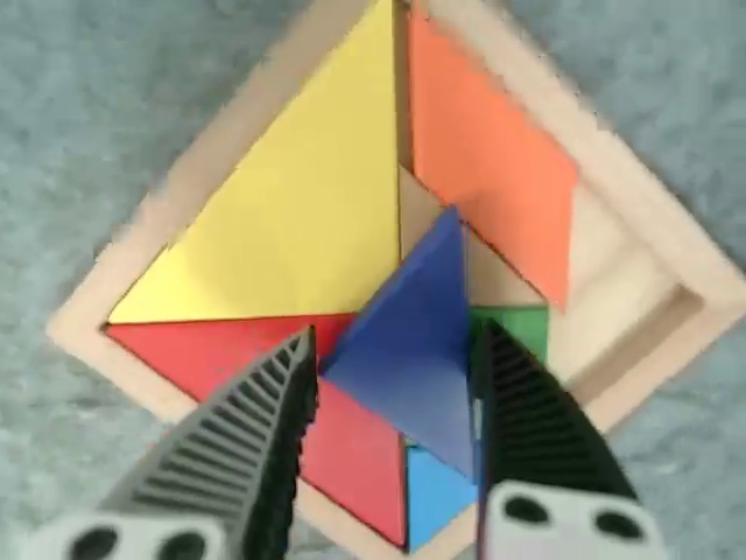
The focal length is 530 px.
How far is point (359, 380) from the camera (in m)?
0.12
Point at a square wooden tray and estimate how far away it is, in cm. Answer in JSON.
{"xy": [689, 305], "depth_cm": 12.0}
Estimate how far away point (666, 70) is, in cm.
10.8
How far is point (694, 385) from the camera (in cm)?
13.0
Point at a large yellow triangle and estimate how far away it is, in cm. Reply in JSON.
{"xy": [293, 221], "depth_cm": 11.2}
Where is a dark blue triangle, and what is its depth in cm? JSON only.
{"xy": [407, 362], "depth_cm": 11.5}
